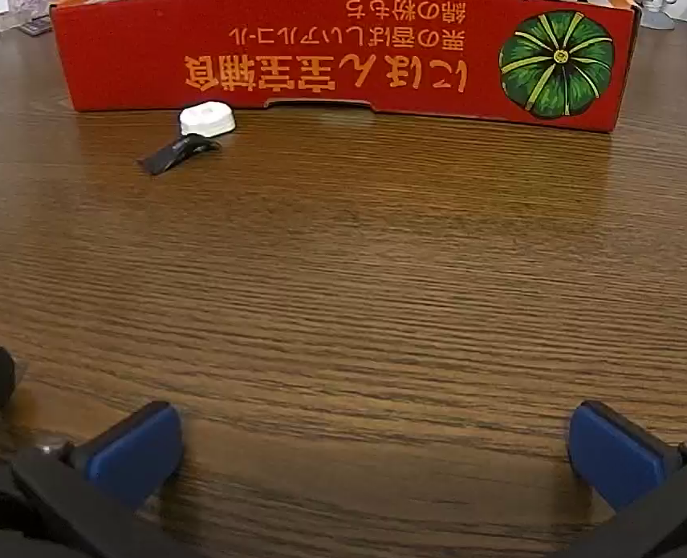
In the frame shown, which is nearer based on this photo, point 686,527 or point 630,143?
point 686,527

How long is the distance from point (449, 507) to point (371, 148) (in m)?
0.186

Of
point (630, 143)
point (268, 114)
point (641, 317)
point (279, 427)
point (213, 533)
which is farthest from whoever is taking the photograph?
point (268, 114)

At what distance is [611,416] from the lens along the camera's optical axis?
4.57 inches

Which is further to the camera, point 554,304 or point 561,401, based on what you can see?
point 554,304

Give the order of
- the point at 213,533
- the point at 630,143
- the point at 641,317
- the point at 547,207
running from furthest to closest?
the point at 630,143
the point at 547,207
the point at 641,317
the point at 213,533

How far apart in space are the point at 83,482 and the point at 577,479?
0.120 meters

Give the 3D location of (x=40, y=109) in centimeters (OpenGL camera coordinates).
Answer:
(-20.6, 11.3, -35.5)

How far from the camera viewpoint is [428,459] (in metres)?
0.149

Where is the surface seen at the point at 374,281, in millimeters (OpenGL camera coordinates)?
(11, -1, -205)

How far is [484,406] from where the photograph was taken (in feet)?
0.533

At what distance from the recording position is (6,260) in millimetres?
224

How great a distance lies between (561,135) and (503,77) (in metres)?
0.044

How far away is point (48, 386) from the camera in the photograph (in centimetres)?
17.1

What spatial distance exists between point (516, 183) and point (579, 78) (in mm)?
76

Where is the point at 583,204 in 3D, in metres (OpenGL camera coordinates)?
(0.103, 0.032, -0.240)

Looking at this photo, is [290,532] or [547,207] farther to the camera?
[547,207]

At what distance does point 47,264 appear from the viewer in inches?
8.67

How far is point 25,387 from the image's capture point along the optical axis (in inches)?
6.74

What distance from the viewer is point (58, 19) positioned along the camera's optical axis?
0.296 meters

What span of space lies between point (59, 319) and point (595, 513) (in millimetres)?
181

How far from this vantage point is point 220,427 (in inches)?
6.29

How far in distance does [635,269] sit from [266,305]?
0.444 feet
